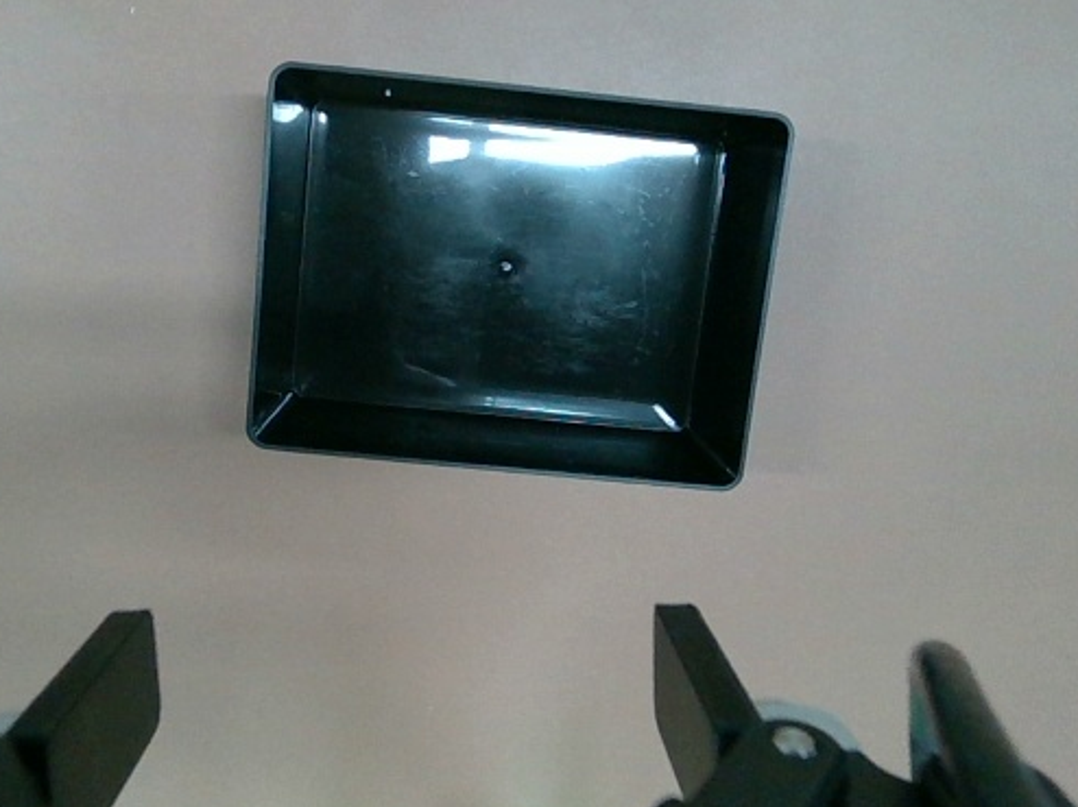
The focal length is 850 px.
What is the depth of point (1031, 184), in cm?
62.1
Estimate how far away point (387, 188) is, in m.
0.62
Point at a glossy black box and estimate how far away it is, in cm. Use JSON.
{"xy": [511, 278], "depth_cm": 63.3}
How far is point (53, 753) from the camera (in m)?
0.11
